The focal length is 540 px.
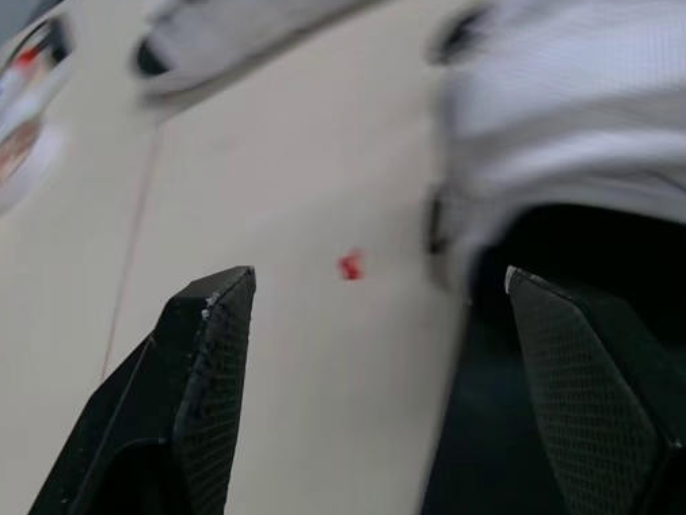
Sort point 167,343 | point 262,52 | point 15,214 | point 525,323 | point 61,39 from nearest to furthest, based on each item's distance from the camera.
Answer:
point 167,343
point 525,323
point 262,52
point 15,214
point 61,39

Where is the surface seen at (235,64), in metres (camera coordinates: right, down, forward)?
(-0.070, -0.125, 0.335)

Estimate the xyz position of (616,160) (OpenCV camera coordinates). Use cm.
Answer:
(5.7, -2.0, 10.9)

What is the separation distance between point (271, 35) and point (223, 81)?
0.179 ft

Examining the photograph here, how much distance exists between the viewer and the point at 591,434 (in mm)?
72

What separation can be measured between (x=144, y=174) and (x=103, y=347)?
12.4 centimetres

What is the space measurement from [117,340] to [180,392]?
23.9cm

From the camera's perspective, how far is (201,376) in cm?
6.7

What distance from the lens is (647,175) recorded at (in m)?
0.111

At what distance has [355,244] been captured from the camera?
0.739ft

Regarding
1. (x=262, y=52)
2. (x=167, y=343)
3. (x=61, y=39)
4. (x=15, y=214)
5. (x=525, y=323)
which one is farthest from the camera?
(x=61, y=39)

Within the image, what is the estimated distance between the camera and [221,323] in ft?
0.250

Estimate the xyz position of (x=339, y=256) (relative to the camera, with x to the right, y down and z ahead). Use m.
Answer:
(-0.002, 0.000, 0.226)

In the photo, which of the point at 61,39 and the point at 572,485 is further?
the point at 61,39

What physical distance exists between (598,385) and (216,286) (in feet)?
0.184

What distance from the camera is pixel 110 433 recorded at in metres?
0.060

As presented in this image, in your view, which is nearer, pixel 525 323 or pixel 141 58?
pixel 525 323

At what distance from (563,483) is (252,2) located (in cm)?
30.0

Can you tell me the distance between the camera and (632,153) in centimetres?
10.8

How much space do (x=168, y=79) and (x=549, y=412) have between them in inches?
13.44

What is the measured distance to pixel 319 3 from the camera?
301 millimetres

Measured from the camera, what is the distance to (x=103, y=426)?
6.1cm
